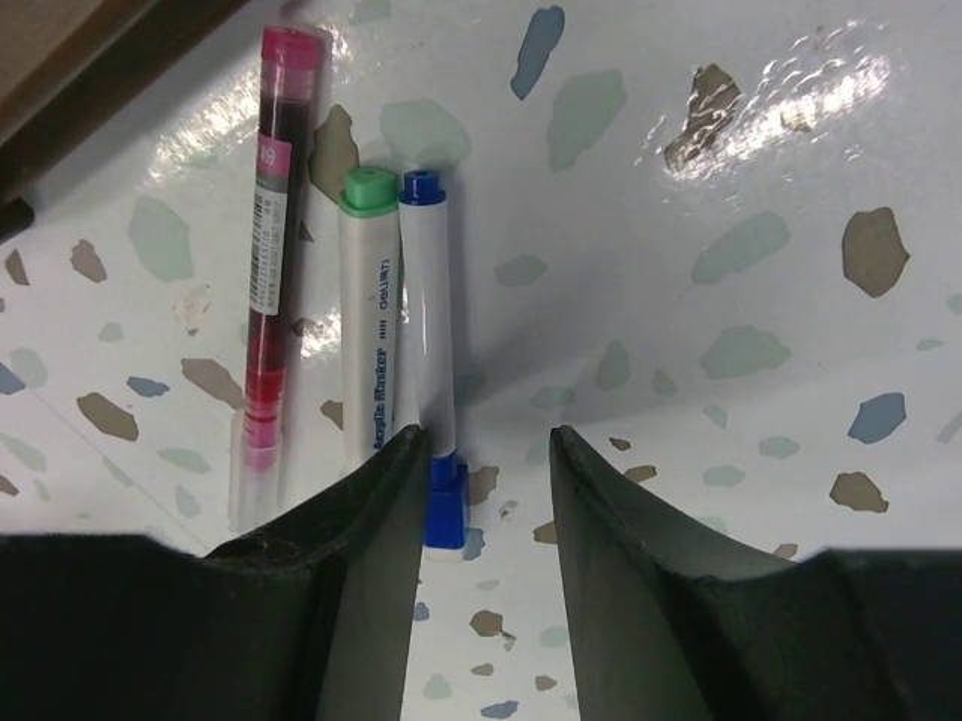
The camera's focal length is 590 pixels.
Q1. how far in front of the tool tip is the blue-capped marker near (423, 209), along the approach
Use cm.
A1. 2.1 centimetres

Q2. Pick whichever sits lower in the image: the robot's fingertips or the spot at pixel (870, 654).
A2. The spot at pixel (870, 654)

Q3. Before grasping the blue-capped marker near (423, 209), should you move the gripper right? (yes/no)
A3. No

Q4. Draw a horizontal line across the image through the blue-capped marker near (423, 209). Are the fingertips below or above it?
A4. Below

